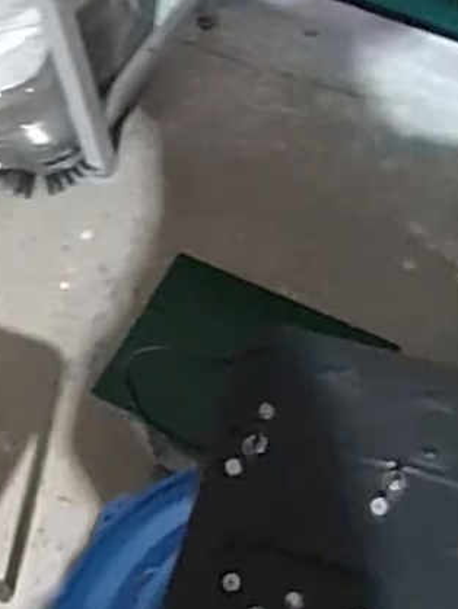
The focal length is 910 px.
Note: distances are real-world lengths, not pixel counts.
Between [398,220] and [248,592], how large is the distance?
1217 mm

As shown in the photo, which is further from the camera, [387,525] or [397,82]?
[397,82]

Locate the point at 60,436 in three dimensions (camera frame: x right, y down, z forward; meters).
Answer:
(-0.260, 0.200, 1.461)

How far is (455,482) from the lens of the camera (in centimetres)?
52.1

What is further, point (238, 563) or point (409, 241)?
point (409, 241)

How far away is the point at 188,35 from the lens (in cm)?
196.9

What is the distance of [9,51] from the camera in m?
1.510

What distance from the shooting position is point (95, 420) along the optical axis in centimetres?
146.5

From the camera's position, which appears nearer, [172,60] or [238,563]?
[238,563]

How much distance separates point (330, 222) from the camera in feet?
5.475

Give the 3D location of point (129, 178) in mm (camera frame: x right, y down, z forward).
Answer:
(-188, -238, 1708)

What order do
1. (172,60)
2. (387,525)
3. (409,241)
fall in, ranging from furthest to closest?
(172,60), (409,241), (387,525)

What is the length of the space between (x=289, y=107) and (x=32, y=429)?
797 millimetres

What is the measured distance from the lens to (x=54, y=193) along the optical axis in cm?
170.1

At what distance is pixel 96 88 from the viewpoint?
5.531 feet

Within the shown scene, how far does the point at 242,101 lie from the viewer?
179.9cm

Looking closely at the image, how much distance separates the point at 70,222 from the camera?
167.8 centimetres

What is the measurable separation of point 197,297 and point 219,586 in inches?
30.96

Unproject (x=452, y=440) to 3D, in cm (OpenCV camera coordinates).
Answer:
(12.8, 7.7, 53.1)

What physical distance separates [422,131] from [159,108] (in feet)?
1.720

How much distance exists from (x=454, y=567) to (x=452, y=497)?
37 millimetres

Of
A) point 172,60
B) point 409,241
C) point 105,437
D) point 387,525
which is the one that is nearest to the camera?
point 387,525

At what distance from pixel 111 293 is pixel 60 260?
11.5cm
